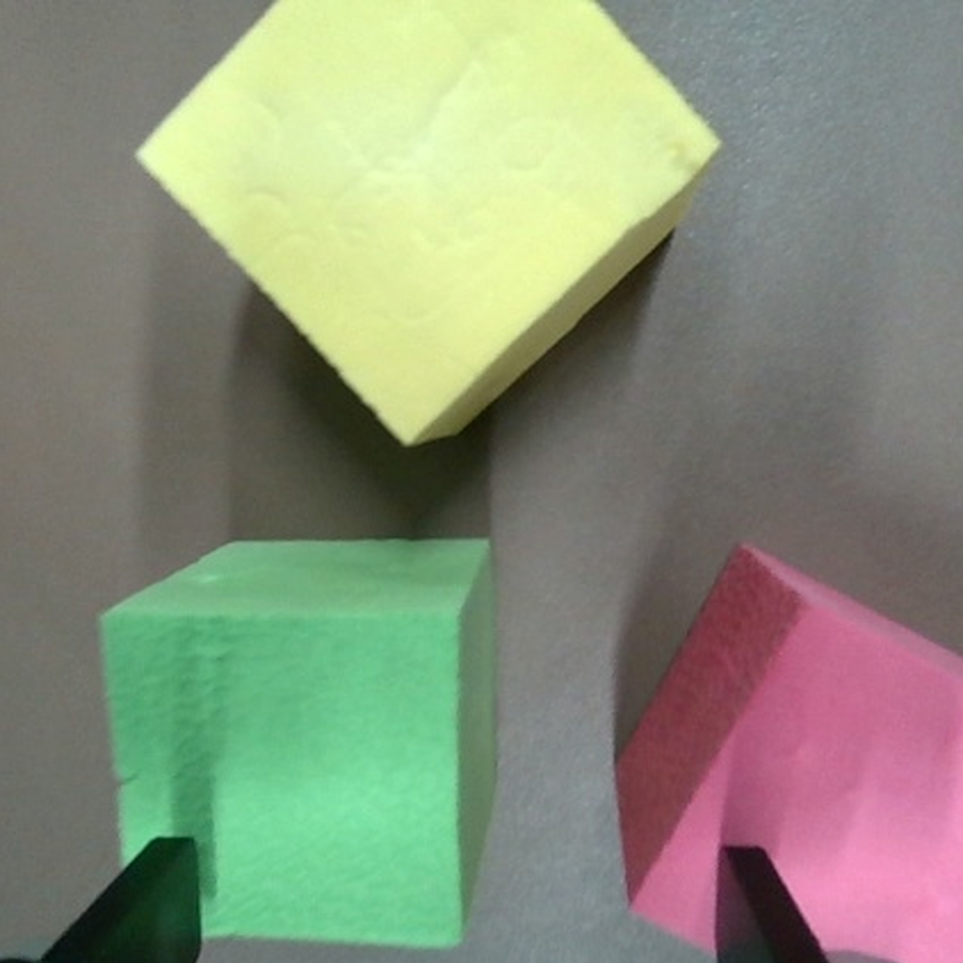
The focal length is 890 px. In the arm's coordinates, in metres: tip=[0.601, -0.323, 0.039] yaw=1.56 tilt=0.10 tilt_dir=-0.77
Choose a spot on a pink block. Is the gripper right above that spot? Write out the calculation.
Pink block: pixel (875, 799)
Going straight down, the gripper lands at: (460, 891)
Gap right in the picture ≈ 0.068 m
Gap up in the picture ≈ 0.028 m
Picture right, in the arm's axes = (cos(yaw), sin(yaw)) = (cos(1.56), sin(1.56)) = (0.011, 1.000)
Picture up, in the arm's axes = (-sin(yaw), cos(yaw)) = (-1.000, 0.011)
Move = gap right × picture right + gap up × picture up = 0.068 × (0.011, 1.000) + 0.028 × (-1.000, 0.011) = (-0.027, 0.068) m
New position = tip + move = (0.601, -0.323) + (-0.027, 0.068) = (0.574, -0.255) m
Length of the move = √((-0.027)² + 0.068²) = 0.073 m
Lined up (within 0.02 m)? 0.073 ≥ 0.02, so no
